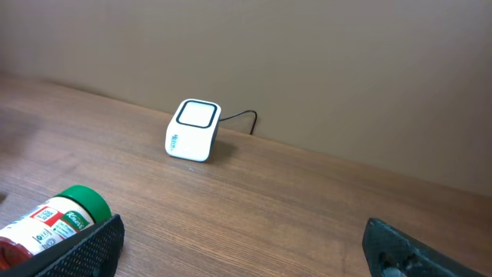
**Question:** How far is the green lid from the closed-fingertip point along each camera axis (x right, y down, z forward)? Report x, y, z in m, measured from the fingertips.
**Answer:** (-0.181, 0.027, 0.179)

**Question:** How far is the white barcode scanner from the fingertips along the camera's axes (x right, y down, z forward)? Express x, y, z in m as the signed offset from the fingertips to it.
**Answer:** (-0.098, -0.062, 0.401)

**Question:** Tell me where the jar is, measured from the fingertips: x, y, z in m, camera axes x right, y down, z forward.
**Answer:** (-0.173, 0.039, 0.163)

